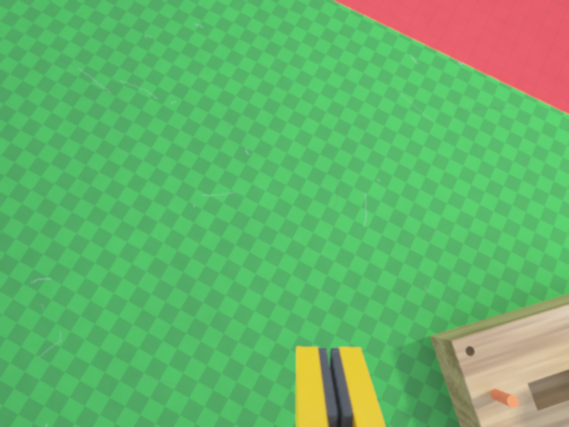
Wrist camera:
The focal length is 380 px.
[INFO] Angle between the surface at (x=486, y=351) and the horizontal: 0 degrees
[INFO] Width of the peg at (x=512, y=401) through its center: 0.2 inches
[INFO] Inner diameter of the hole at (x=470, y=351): 0.2 inches
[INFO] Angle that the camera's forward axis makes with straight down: 13 degrees
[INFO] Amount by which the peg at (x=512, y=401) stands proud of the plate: 0.6 inches
